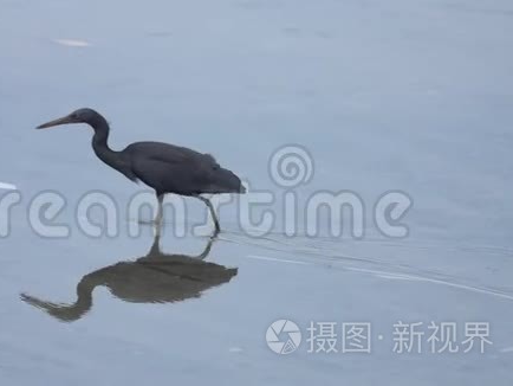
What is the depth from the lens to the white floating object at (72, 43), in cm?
2245.3
